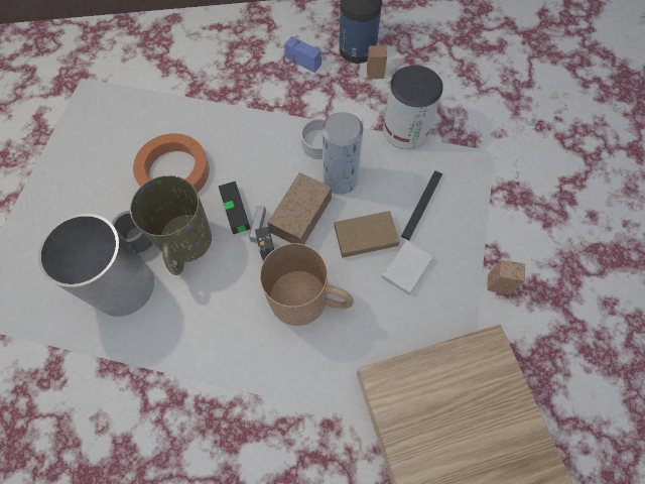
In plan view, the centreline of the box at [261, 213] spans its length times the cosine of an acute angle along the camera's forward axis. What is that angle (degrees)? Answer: 12 degrees
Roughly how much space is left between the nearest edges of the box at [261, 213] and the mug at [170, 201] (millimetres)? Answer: 55 mm
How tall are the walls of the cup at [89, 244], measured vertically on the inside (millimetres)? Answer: 133 mm
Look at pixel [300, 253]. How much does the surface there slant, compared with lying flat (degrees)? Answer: 90 degrees
